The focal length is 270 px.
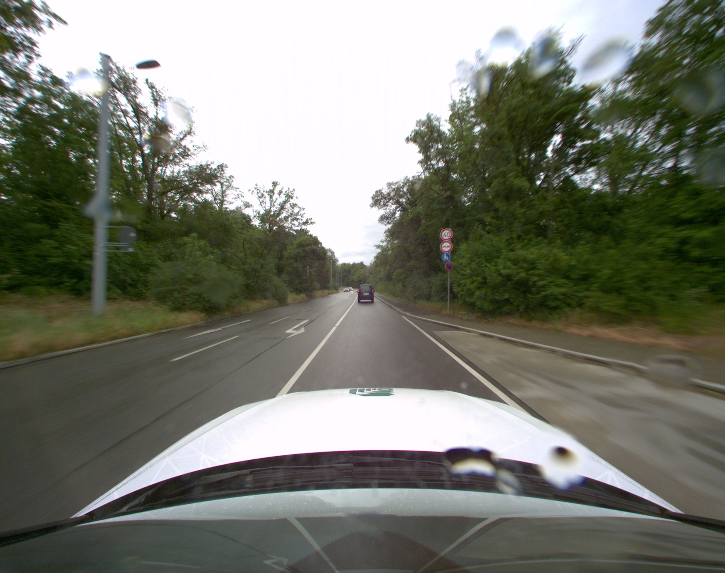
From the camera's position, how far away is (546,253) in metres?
10.2

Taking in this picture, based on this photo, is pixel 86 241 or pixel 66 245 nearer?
pixel 66 245

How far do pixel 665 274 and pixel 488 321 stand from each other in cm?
512

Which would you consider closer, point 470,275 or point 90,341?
point 90,341

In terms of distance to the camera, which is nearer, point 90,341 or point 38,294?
point 90,341

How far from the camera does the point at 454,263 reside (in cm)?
1309

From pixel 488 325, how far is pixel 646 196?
6.61m

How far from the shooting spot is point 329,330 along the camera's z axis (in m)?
9.74

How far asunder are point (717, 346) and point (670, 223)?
499 cm

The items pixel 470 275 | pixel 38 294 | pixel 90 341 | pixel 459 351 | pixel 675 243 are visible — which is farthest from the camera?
pixel 38 294

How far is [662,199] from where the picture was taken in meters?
8.60

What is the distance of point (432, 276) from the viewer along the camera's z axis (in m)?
19.4

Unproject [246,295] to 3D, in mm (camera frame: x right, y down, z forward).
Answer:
(-8483, 702, 18988)

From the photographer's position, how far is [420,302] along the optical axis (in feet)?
59.4

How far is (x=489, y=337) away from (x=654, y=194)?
7246 mm

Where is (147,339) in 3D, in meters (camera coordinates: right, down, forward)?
(-7.17, 1.74, 8.82)

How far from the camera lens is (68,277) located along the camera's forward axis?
14153 mm

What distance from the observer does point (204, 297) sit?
12236mm

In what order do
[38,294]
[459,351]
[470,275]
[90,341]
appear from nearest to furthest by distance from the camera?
[459,351] → [90,341] → [470,275] → [38,294]

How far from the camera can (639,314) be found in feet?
25.9

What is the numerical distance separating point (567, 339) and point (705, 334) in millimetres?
2413

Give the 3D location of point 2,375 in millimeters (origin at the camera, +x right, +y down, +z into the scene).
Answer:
(-7280, 1781, 5412)

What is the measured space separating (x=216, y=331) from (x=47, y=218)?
15.9m
